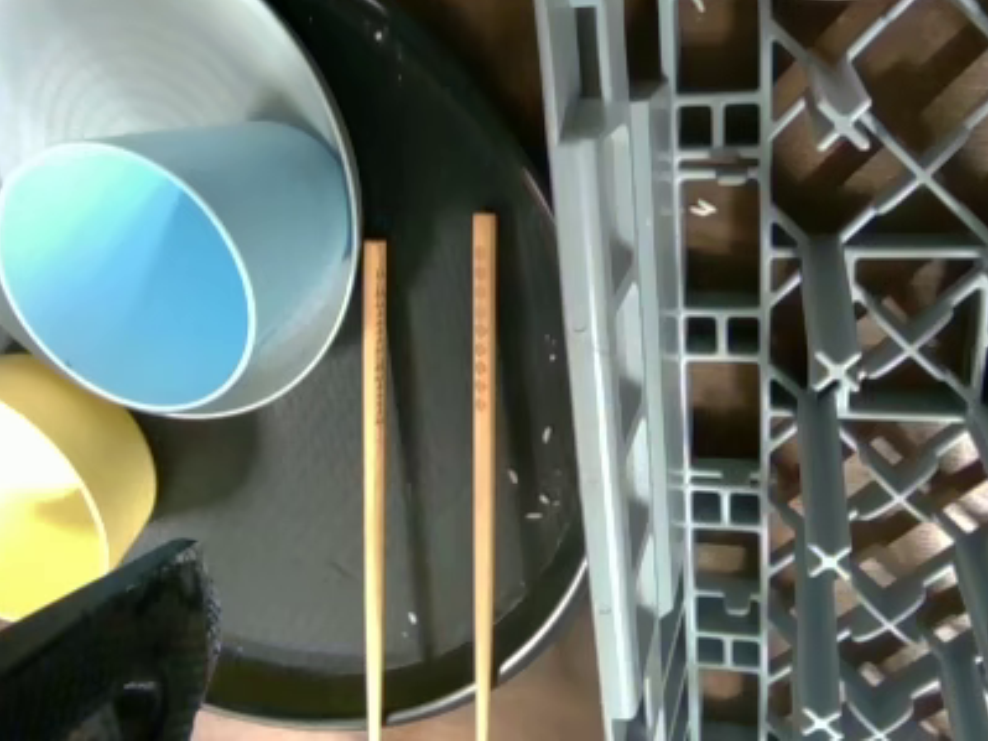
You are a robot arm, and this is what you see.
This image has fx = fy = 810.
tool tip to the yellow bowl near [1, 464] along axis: 23 centimetres.
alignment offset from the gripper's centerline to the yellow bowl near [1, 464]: Left: 28 centimetres, down: 15 centimetres.
